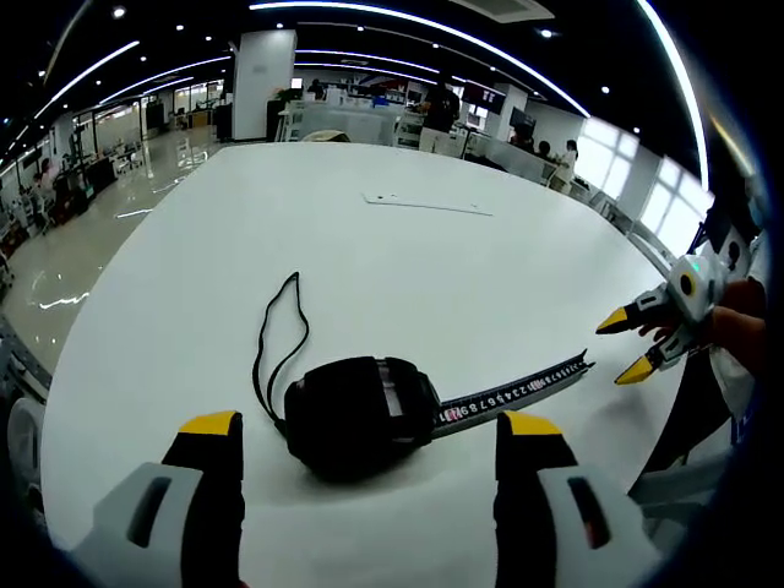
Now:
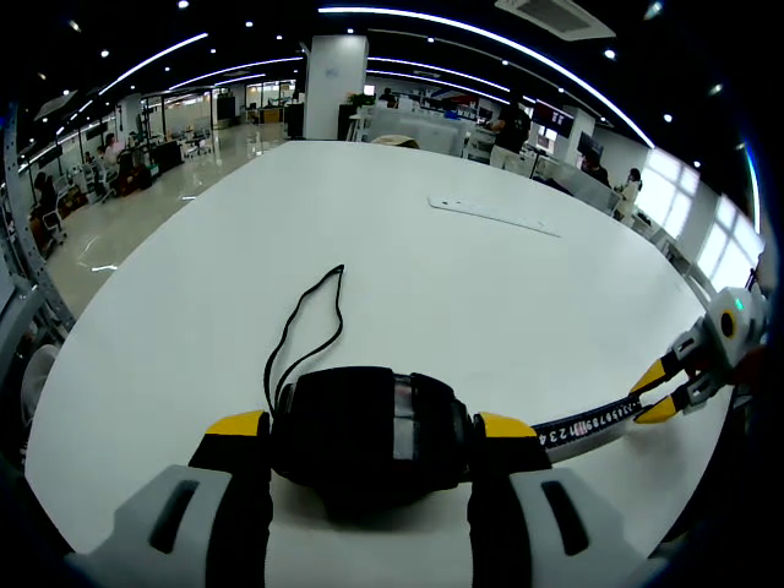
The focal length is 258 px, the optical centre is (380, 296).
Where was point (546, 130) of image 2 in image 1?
[477, 108]
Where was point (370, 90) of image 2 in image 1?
[298, 83]
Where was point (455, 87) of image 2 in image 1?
[383, 73]
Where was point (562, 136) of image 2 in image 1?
[494, 113]
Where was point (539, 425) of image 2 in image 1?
[494, 385]
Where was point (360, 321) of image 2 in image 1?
[323, 321]
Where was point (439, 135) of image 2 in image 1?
[367, 122]
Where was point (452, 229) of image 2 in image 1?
[391, 222]
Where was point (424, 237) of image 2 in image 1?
[366, 233]
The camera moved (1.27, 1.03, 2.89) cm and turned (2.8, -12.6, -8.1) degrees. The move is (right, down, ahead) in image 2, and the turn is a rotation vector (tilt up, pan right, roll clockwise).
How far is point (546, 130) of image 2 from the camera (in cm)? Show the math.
Same point in image 1: (477, 108)
Lens distortion: too large to triangulate
Depth ≈ 233.2 cm
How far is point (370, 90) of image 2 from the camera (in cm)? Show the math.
Same point in image 1: (298, 83)
Lens distortion: too large to triangulate
Depth ≈ 437.0 cm
